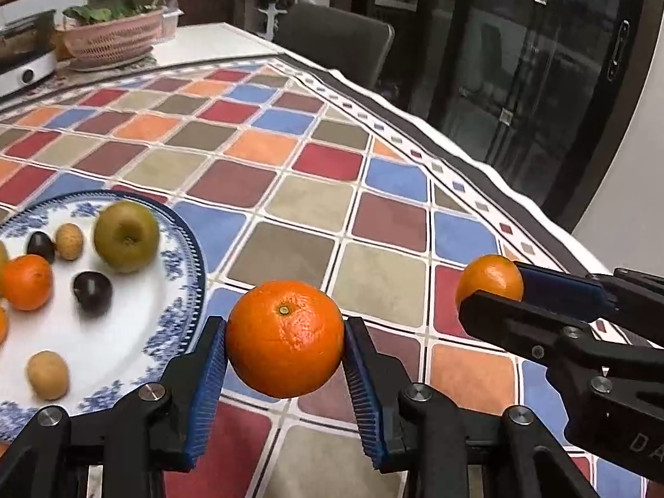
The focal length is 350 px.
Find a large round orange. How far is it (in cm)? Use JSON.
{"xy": [285, 338], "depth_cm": 10.2}
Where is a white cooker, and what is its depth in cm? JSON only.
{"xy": [6, 84], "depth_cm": 47.2}
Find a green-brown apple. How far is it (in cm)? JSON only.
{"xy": [125, 235], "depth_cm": 21.1}
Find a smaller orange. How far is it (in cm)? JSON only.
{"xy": [488, 280], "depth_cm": 12.8}
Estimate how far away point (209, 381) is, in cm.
8.9
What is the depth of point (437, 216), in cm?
31.2
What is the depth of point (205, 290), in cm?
21.2
